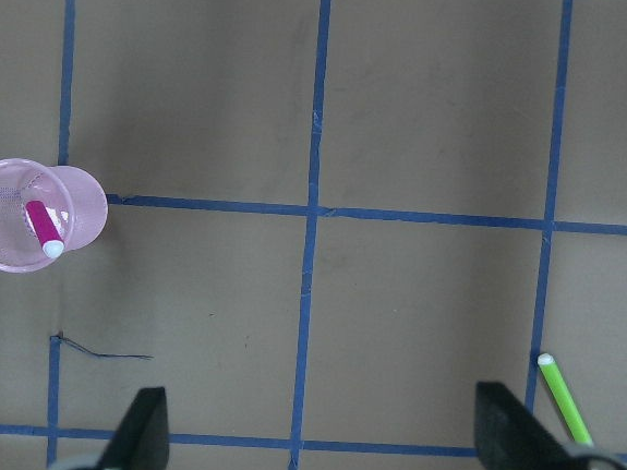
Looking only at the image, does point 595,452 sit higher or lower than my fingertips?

lower

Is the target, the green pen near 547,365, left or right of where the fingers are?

right

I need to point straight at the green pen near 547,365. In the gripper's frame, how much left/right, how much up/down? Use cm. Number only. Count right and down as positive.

25.6, 13.3

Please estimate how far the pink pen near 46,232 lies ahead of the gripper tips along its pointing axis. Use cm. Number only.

24.1

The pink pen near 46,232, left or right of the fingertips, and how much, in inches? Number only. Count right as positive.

-7.7

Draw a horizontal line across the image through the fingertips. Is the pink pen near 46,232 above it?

yes

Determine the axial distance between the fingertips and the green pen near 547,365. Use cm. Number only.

33.6

